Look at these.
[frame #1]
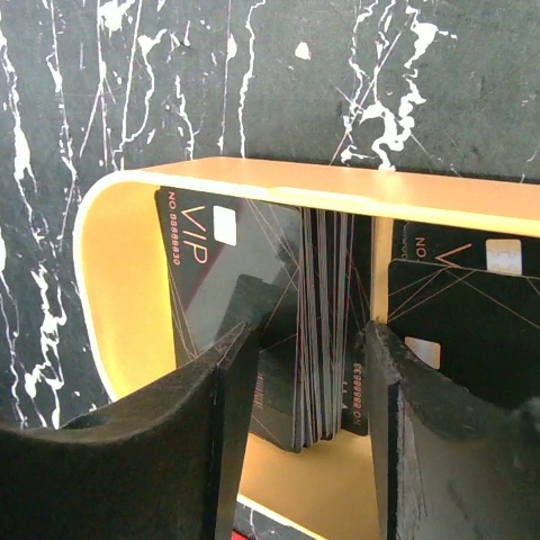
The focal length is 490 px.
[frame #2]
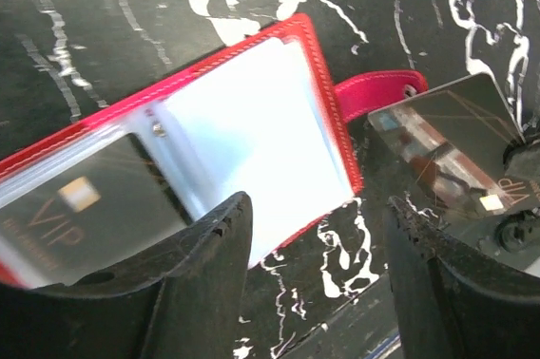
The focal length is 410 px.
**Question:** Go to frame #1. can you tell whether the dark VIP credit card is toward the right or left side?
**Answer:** right

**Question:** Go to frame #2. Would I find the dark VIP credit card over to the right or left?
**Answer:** left

